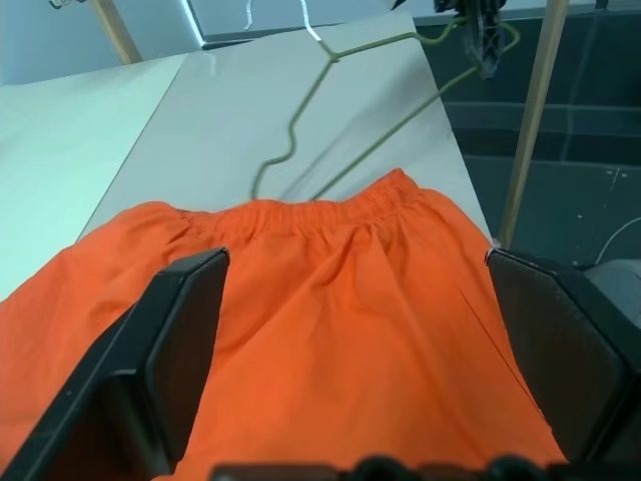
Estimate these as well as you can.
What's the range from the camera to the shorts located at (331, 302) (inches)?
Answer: 10.5 in
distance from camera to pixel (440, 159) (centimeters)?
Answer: 36.1 cm
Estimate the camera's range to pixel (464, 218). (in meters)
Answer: 0.282 m
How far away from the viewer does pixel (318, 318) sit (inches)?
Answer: 10.3 in
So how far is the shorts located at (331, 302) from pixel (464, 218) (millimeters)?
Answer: 112 mm
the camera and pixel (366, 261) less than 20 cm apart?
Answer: No
